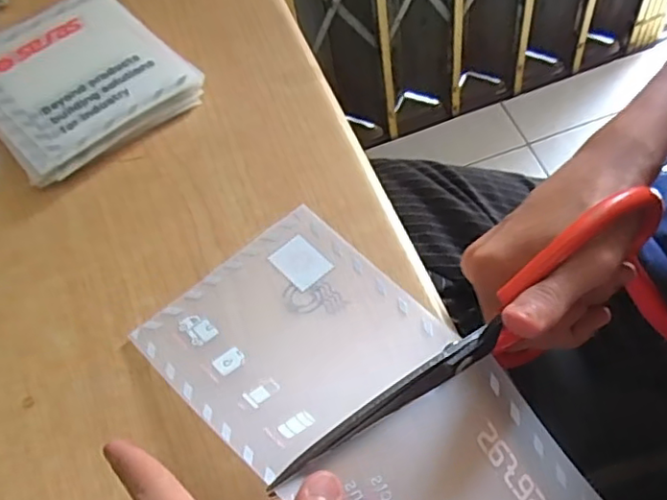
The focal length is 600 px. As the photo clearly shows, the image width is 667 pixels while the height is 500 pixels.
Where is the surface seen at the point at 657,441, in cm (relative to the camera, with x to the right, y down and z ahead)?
(22.9, 13.5, 37.9)

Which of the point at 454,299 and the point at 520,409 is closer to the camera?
the point at 520,409

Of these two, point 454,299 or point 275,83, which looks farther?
point 454,299

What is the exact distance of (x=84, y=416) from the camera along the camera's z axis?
0.924 ft

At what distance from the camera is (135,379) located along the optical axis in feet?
0.944

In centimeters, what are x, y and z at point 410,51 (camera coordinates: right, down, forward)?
(17.1, -40.0, 132.3)

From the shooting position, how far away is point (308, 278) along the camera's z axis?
1.001 ft

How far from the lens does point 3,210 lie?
0.357m

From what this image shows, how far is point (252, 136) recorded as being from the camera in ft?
1.192

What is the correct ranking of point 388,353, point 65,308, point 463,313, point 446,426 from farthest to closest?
1. point 463,313
2. point 65,308
3. point 388,353
4. point 446,426

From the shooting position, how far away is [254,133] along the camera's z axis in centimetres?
36.4

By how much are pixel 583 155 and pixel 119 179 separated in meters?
0.246

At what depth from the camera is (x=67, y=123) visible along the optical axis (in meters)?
0.366

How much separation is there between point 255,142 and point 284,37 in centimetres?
8.4

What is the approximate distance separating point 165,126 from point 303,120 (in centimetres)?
7.8

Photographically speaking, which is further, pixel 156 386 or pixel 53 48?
pixel 53 48

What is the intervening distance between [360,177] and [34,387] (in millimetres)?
189

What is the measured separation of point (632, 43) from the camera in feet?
4.693

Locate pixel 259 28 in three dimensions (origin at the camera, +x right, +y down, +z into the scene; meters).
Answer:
(-0.041, -0.133, 0.413)

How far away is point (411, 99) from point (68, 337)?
125.2 cm

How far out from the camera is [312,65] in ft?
1.280

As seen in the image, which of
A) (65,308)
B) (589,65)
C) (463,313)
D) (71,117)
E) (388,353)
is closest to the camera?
(388,353)

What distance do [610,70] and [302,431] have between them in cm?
144.6
